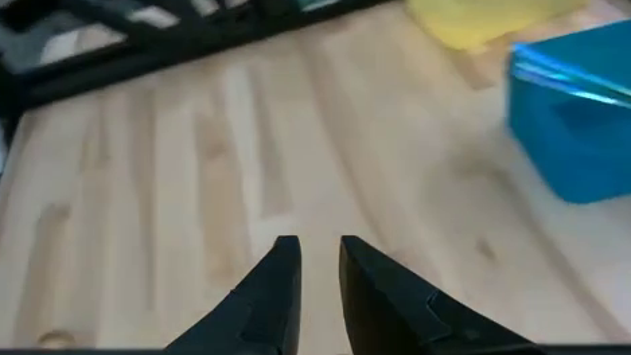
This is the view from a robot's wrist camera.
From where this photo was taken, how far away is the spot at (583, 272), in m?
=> I'd estimate 0.310 metres.
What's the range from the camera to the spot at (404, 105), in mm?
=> 447 millimetres from the camera.
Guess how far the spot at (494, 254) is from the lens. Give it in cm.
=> Roughly 32.8 centimetres from the viewpoint.
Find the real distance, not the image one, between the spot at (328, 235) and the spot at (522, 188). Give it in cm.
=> Around 15.9 centimetres, point to point.
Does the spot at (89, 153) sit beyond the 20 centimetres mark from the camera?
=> Yes.
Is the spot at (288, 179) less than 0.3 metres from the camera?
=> No.
